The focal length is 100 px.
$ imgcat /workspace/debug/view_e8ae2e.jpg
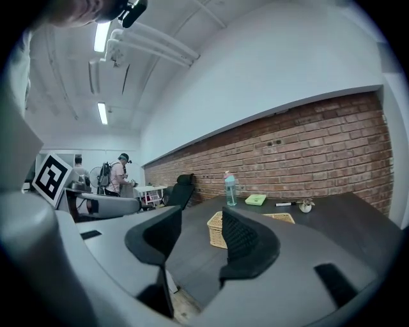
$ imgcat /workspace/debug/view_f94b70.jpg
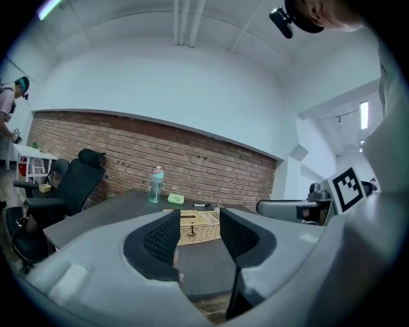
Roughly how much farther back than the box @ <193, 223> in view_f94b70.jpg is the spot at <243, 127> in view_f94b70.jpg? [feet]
The depth of the spot at <243, 127> in view_f94b70.jpg exceeds that of the box @ <193, 223> in view_f94b70.jpg by 2.1 ft.

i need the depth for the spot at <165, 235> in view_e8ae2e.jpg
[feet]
From where the picture was taken, the spot at <165, 235> in view_e8ae2e.jpg is about 0.2 ft away.

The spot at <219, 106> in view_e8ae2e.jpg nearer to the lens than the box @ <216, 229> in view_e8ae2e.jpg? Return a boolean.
False

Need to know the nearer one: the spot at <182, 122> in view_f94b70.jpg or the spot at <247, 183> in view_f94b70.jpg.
Between the spot at <182, 122> in view_f94b70.jpg and the spot at <247, 183> in view_f94b70.jpg, the lens is nearest to the spot at <182, 122> in view_f94b70.jpg.

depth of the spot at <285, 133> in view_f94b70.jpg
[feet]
The spot at <285, 133> in view_f94b70.jpg sits 3.7 ft from the camera.

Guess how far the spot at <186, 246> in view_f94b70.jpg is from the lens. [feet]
The photo places the spot at <186, 246> in view_f94b70.jpg at a depth of 1.0 ft.

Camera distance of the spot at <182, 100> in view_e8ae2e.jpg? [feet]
Along the camera's viewing axis, the spot at <182, 100> in view_e8ae2e.jpg is 4.5 ft out.

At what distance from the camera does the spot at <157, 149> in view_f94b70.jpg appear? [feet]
The distance from the camera to the spot at <157, 149> in view_f94b70.jpg comes out to 2.9 ft.

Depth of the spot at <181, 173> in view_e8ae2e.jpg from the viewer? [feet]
The range from the camera to the spot at <181, 173> in view_e8ae2e.jpg is 5.3 ft.

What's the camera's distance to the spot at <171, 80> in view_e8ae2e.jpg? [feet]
Looking through the camera, the spot at <171, 80> in view_e8ae2e.jpg is about 5.8 ft away.

